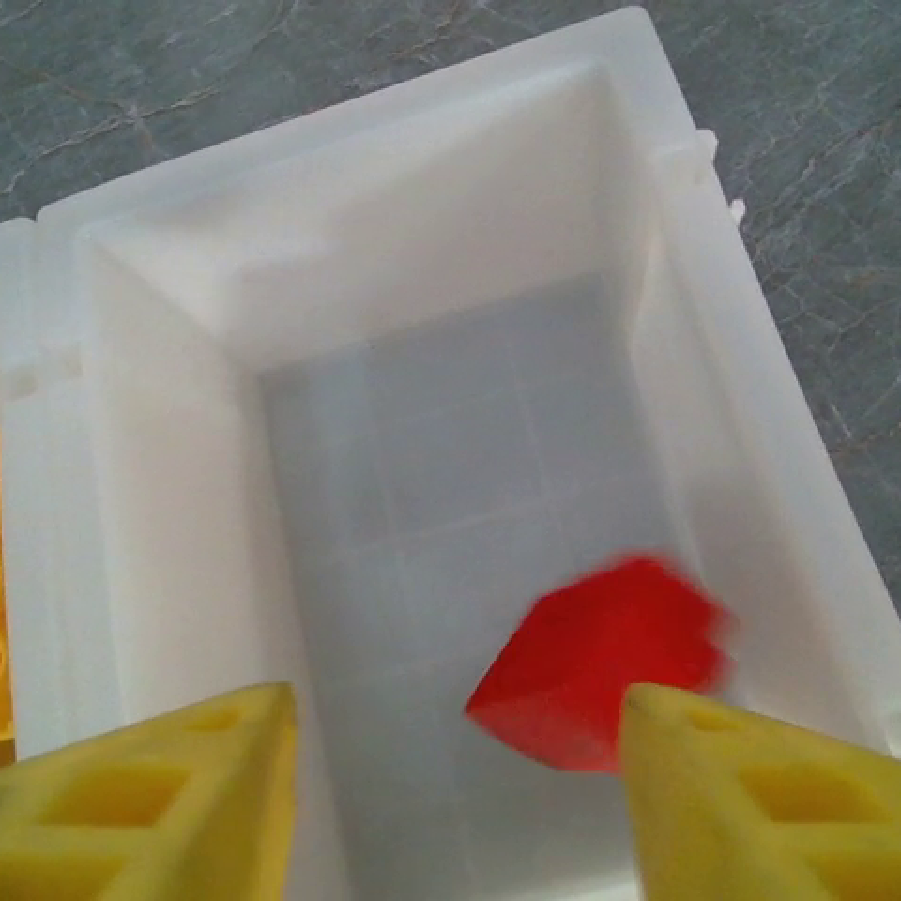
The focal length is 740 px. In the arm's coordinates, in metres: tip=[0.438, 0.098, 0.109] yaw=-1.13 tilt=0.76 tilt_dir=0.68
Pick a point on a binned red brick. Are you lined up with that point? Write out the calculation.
Binned red brick: pixel (601, 659)
Going straight down, the gripper lands at: (520, 698)
Gap right in the image ~ 0.015 m
Gap up in the image ~ 0.007 m
Image right, in the arm's axes = (cos(yaw), sin(yaw)) = (cos(-1.13), sin(-1.13)) = (0.427, -0.904)
Image up, in the arm's axes = (-sin(yaw), cos(yaw)) = (0.904, 0.427)
Move = gap right * image right + gap up * image up = 0.015 * (0.427, -0.904) + 0.007 * (0.904, 0.427) = (0.013, -0.011) m
Target = tip + move = (0.438, 0.098) + (0.013, -0.011) = (0.451, 0.087) m
Distance to move = sqrt(0.013**2 + (-0.011)**2) = 0.017 m
Lined up (within 0.02 m)? 0.017 < 0.02, so yes
